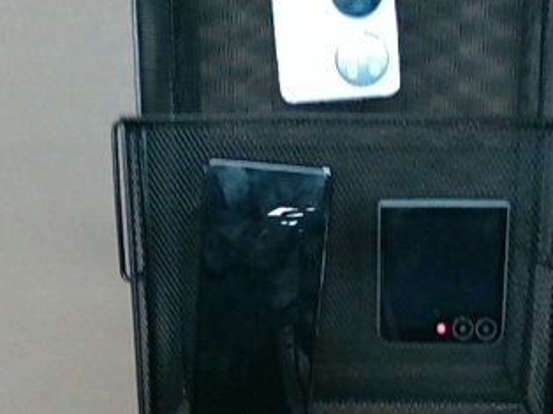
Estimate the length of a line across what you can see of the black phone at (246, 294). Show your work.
Physical size: about 6.9 cm
Opposite edges: (198, 291), (319, 299)
Size in the image = sqrt((319 - 198)^2 + (299 - 291)^2) = 121 px
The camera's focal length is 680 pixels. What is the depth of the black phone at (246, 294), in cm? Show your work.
Depth = focal length * physical size / size in the image = 680 * 6.9 / 121 = 38.8 cm
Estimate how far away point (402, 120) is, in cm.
36.3
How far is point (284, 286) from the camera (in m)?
0.386
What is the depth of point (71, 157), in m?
0.510
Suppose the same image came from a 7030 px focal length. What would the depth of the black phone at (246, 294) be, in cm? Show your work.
Depth = focal length * physical size / size in the image = 7030 * 6.9 / 121 = 400.9 cm
